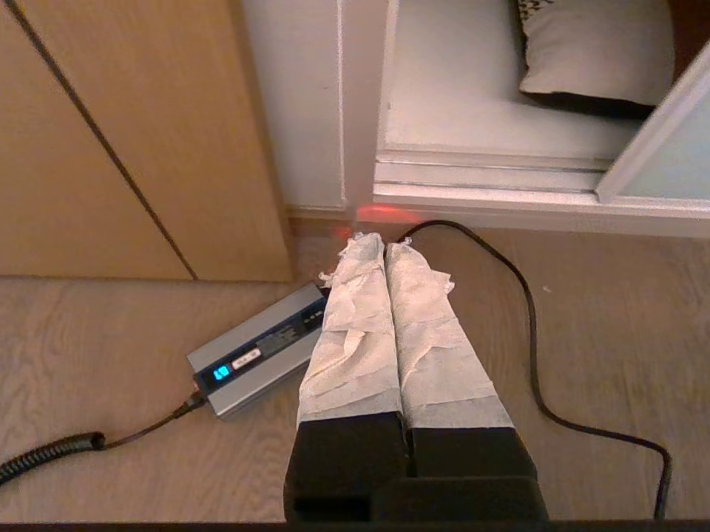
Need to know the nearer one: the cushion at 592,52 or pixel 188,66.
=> pixel 188,66
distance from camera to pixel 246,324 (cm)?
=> approx. 70.6cm
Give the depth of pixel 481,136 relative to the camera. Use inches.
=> approx. 33.1in
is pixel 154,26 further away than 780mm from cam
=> nope
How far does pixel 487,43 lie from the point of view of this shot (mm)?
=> approx. 939mm
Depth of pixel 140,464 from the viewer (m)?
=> approx. 0.662m
